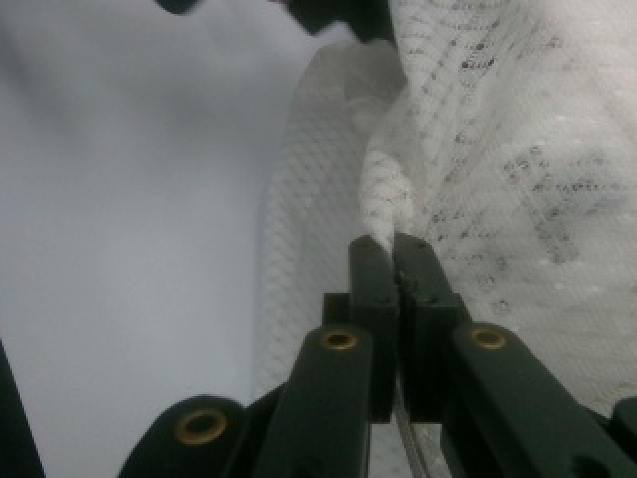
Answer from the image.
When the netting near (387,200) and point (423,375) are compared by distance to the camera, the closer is point (423,375).
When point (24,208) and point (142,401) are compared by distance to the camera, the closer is point (142,401).
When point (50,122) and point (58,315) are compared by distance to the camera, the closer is point (58,315).
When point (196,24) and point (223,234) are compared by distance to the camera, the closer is point (223,234).
